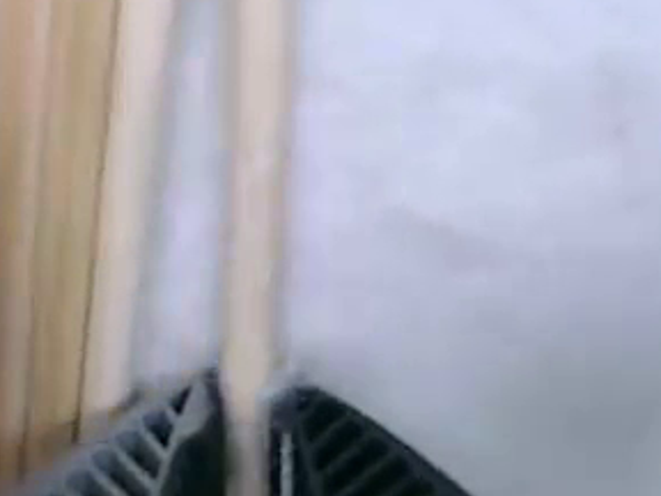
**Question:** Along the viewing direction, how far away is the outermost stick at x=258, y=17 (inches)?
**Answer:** 5.4in

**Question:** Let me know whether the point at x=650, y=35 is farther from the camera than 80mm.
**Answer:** yes

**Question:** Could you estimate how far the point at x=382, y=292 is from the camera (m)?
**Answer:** 0.128m

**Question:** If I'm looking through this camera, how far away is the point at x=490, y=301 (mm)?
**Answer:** 129mm

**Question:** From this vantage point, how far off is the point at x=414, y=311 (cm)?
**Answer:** 12.9cm

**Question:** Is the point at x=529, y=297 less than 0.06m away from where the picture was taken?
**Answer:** no

